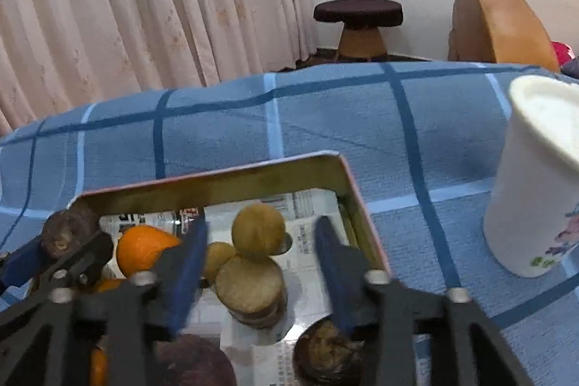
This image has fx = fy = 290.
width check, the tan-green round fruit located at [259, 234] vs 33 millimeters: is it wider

No

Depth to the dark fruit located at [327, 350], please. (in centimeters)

9.3 centimeters

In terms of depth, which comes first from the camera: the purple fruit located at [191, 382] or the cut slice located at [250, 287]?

The purple fruit

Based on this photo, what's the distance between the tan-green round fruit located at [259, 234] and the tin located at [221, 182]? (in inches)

3.2 inches

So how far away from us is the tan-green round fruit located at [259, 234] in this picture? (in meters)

0.108 meters

